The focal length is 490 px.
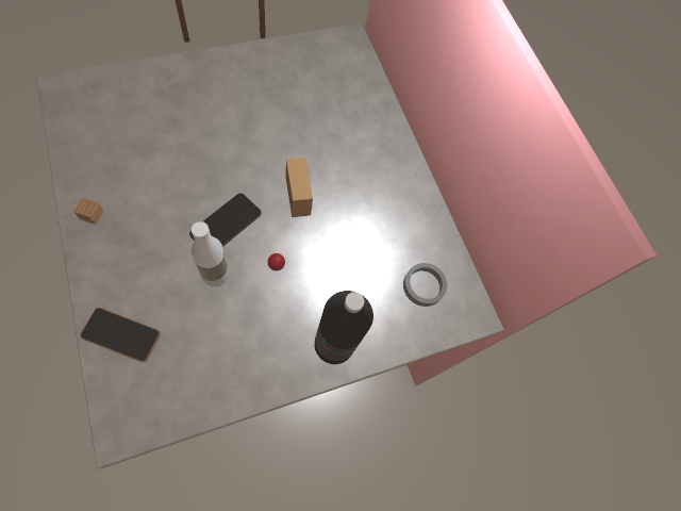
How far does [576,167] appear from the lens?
800 millimetres

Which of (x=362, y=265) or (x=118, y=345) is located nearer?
(x=118, y=345)

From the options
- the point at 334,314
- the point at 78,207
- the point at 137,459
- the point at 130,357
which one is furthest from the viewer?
the point at 137,459

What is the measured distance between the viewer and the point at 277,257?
1079 millimetres

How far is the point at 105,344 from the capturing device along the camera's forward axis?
996mm

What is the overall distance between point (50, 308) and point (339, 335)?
1.532 meters

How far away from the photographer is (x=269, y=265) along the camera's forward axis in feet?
3.551

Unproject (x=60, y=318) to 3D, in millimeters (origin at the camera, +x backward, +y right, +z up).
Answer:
(-1867, -1070, -242)

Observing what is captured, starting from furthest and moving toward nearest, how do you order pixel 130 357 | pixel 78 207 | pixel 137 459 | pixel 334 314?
pixel 137 459
pixel 78 207
pixel 130 357
pixel 334 314

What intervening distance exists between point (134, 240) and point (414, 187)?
0.678 m

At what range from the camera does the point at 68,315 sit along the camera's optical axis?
73.82 inches

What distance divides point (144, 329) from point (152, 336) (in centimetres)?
2.5

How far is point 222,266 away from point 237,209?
0.628 feet

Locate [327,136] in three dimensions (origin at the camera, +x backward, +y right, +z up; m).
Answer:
(-1.266, -0.034, 0.307)

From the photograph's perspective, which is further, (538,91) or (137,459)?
(137,459)

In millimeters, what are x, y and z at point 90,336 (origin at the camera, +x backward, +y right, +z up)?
(-999, -509, -166)

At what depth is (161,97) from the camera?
1254mm

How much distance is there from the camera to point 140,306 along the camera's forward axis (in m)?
1.043

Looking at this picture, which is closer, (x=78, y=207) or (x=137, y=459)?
(x=78, y=207)

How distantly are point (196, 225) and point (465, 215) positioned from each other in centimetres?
64.4

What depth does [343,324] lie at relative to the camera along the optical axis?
2.652 ft

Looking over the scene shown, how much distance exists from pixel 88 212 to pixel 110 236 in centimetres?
6.8

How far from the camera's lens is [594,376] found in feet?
6.644
